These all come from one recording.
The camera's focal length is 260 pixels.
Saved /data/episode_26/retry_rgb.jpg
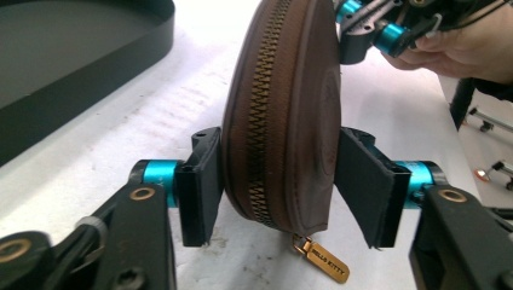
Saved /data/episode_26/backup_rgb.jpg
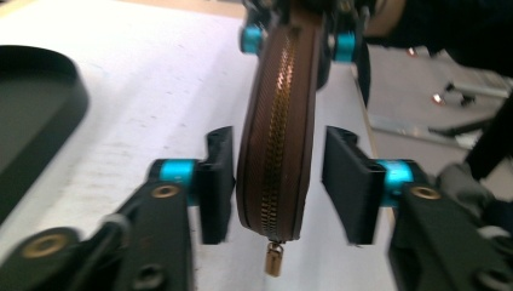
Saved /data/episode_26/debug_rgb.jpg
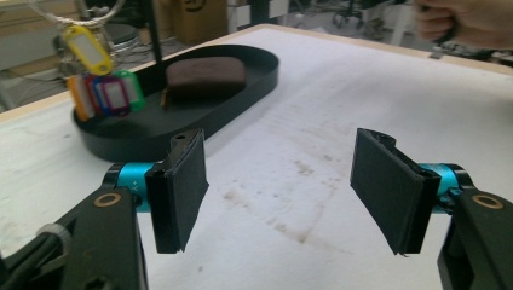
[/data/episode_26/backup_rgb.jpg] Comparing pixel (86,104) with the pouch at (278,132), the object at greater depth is pixel (86,104).
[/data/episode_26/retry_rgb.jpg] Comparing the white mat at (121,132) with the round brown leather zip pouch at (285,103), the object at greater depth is the white mat.
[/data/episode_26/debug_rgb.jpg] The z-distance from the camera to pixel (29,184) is 0.230 m.
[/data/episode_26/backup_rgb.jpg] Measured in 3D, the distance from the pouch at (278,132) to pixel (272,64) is 0.029 m.
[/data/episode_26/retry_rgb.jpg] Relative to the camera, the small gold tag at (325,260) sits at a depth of 0.133 m.
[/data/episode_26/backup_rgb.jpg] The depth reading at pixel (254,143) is 0.090 m.
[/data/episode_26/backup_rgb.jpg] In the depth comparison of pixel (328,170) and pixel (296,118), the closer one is pixel (296,118).
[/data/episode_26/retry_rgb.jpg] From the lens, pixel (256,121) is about 0.080 m away.
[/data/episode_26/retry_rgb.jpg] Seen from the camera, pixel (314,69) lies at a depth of 0.088 m.
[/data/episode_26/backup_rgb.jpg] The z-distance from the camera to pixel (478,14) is 0.297 m.
